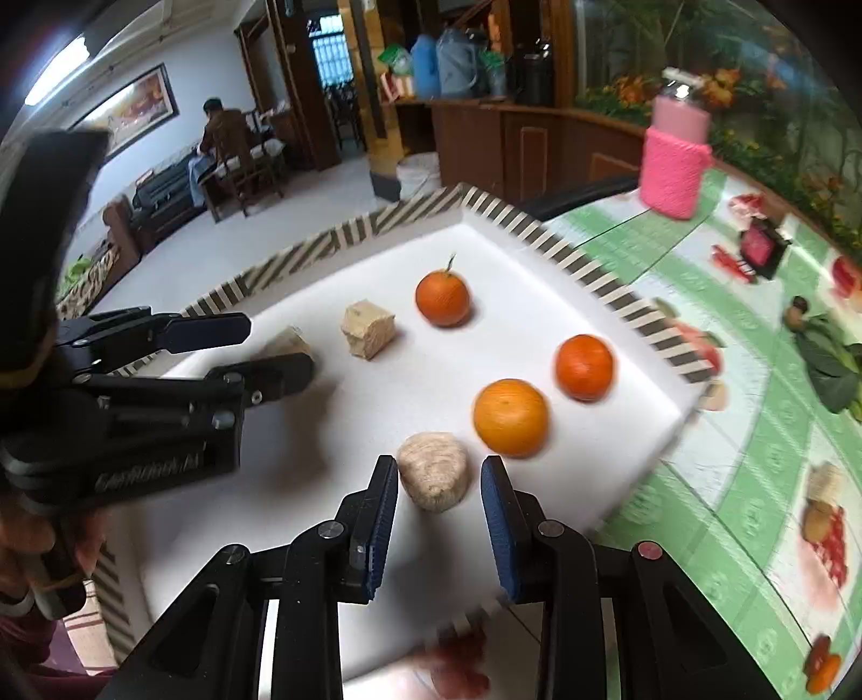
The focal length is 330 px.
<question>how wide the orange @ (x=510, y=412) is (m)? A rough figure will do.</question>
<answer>Approximately 0.03 m</answer>
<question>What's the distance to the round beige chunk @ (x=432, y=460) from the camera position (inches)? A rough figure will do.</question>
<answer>Approximately 5 in</answer>
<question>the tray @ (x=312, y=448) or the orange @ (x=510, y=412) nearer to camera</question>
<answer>The orange</answer>
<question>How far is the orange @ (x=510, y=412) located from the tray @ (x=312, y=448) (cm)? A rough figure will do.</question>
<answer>Approximately 10 cm</answer>
